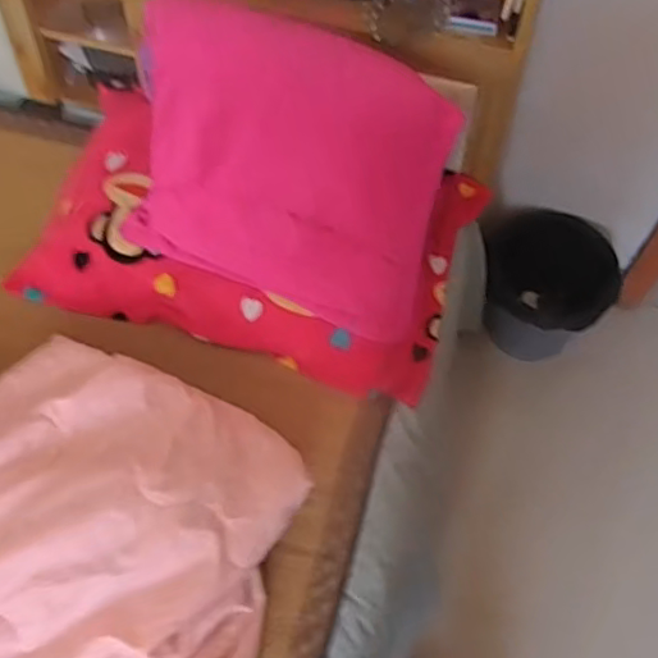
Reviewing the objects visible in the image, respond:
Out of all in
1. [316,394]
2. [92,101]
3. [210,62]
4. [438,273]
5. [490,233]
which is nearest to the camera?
[210,62]

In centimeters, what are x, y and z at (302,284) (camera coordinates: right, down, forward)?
(-3.9, -6.9, 109.6)

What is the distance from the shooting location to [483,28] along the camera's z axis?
3.363ft

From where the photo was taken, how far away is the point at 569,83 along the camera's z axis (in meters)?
1.41

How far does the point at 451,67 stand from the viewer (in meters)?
1.07

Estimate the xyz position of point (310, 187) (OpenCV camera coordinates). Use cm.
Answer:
(-2.6, -20.6, 102.9)

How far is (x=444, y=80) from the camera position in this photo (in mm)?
1064

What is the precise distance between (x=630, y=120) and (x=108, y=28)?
1028mm

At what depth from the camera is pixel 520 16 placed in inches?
37.98

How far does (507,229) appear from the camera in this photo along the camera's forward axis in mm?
1560

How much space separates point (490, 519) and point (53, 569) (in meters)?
0.99

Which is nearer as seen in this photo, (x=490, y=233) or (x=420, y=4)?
(x=420, y=4)

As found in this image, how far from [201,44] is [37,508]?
2.165ft

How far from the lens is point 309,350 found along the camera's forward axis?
114.1cm

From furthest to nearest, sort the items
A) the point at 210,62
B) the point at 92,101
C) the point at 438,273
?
the point at 92,101
the point at 438,273
the point at 210,62

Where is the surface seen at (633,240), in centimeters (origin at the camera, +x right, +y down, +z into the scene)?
(66.7, -19.5, 151.0)

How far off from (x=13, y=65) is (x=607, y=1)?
3.654 feet

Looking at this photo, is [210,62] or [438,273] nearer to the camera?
[210,62]

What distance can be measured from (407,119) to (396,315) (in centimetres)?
29.2

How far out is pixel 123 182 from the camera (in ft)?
4.03

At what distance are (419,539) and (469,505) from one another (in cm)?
58.9

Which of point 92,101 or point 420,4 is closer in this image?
point 420,4

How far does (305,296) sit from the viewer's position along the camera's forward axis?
1105 mm
